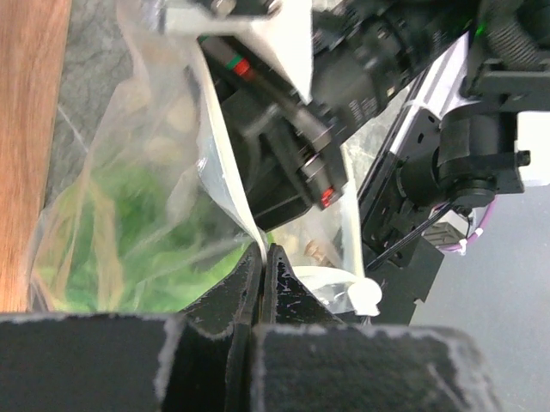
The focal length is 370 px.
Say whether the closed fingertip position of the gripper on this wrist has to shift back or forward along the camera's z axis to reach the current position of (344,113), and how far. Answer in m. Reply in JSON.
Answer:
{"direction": "forward", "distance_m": 0.026}

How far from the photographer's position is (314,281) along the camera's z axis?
0.639 ft

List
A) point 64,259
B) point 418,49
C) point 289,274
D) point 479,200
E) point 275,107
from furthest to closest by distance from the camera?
point 479,200 > point 64,259 > point 418,49 > point 275,107 > point 289,274

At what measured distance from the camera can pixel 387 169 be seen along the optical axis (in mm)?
428

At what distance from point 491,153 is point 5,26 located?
1.376 feet

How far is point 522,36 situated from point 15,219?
34.8 centimetres

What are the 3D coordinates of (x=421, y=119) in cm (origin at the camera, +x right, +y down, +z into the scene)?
(18.3, -10.8, 45.8)

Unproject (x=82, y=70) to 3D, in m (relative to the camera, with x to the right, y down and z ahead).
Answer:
(-0.175, -0.123, 0.340)

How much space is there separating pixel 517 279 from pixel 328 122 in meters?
0.47

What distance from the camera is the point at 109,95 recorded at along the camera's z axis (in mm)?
344

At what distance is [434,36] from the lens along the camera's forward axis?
179mm

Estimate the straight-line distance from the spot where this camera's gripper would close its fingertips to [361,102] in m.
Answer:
0.09

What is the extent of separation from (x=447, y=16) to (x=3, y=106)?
1.076 ft

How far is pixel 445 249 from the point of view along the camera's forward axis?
1.451 feet

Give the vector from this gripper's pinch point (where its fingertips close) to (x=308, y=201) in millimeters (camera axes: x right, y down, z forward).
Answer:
(21, -21, 60)

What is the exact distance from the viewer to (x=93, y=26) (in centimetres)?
35.0

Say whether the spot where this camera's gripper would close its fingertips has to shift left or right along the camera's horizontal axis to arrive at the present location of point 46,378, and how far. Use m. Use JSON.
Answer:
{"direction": "left", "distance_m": 0.017}

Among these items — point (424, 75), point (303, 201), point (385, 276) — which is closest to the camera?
point (303, 201)

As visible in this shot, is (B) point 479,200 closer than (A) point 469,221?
Yes

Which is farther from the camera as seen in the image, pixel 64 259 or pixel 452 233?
pixel 452 233

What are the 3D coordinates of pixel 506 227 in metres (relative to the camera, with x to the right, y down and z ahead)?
(0.312, 0.029, 0.487)

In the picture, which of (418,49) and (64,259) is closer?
(418,49)

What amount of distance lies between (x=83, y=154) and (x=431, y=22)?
11.43 inches

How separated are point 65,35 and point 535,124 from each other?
1.345 ft

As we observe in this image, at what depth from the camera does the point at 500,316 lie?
45.7 cm

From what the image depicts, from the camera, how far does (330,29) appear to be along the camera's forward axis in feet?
0.56

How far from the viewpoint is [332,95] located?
0.555 feet
